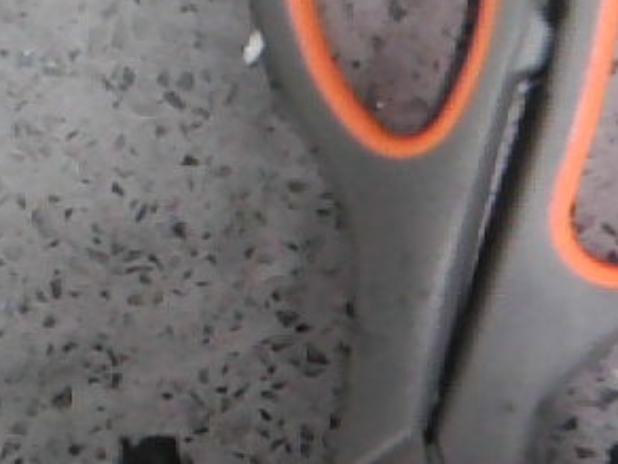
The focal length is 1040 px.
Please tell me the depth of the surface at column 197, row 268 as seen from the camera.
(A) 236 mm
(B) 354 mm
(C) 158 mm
(C)
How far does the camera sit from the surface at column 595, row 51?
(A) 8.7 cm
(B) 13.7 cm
(B)
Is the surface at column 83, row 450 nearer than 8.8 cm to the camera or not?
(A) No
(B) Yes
(A)
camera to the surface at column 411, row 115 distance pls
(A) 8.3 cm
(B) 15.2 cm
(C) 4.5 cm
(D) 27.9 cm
(B)
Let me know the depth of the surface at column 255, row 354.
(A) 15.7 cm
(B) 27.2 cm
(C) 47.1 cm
(A)
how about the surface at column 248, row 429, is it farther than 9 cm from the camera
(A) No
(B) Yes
(B)
